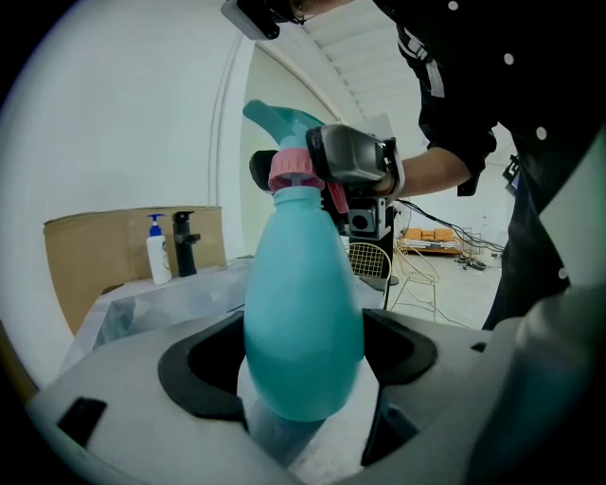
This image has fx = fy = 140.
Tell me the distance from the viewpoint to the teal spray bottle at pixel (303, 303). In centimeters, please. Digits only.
7.2
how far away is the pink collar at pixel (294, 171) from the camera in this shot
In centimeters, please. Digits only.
6.7
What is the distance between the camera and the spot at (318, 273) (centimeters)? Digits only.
7.6
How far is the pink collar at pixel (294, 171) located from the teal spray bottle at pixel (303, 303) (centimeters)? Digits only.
6.8
